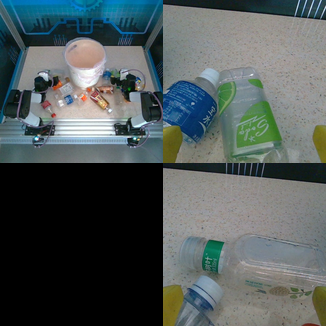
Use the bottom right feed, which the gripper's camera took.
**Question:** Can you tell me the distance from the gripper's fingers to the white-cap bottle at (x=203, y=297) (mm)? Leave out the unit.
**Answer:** 49

